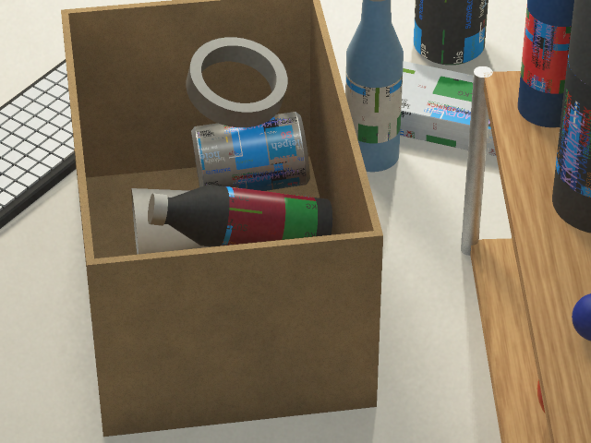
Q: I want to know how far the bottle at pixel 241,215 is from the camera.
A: 6.2 feet
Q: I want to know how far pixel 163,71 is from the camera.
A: 6.7 feet
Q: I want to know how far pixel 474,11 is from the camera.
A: 7.3 feet
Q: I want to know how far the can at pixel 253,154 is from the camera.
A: 6.4 feet
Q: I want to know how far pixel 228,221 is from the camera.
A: 6.2 feet
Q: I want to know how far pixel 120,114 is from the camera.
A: 6.8 feet
